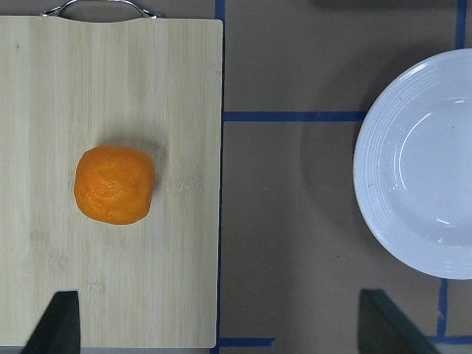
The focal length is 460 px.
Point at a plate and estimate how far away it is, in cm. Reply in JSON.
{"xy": [424, 151], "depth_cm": 46.0}
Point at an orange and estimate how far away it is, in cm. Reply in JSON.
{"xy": [114, 182], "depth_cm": 38.7}
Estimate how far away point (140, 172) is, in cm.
39.5
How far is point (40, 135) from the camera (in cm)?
45.2
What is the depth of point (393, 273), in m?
0.478
